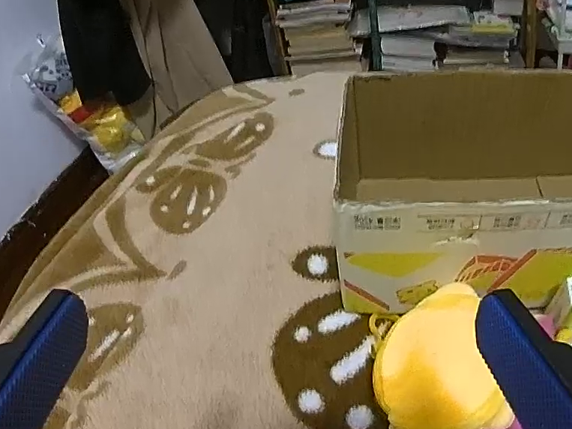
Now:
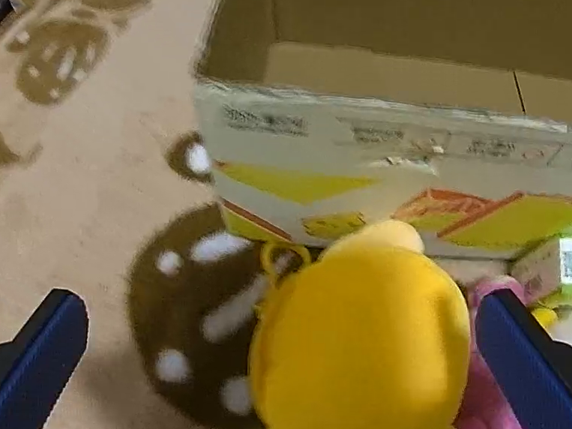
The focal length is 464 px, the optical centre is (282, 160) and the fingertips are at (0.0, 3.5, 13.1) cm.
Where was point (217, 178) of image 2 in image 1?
[341, 267]
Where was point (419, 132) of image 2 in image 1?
[463, 218]
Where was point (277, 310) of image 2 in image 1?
[385, 345]
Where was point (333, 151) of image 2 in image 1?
[416, 237]
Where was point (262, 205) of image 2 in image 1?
[371, 282]
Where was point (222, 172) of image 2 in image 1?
[347, 262]
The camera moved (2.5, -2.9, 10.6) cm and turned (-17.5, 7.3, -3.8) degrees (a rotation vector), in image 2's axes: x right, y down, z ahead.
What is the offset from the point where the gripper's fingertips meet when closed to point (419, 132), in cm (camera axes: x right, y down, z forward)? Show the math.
Same point in image 1: (463, 218)
Lens distortion: too large to triangulate
Estimated depth ≈ 13.7 cm
Right of the camera ≈ 4.2 cm
Down from the camera ≈ -0.9 cm
From the fingertips = (right, down, depth) - fingertips = (4.2, -0.9, 13.7) - (0.0, 3.5, 13.1) = (4.2, -4.4, 0.6) cm
Between the fingers? no
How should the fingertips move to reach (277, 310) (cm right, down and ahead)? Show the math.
Same point in image 1: (385, 345)
Lens distortion: too large to triangulate
Estimated depth ≈ 16.7 cm
Right of the camera ≈ -0.2 cm
Down from the camera ≈ 5.6 cm
From the fingertips = (right, down, depth) - fingertips = (-0.2, 5.6, 16.7) - (0.0, 3.5, 13.1) = (-0.2, 2.1, 3.6) cm
Between the fingers? no
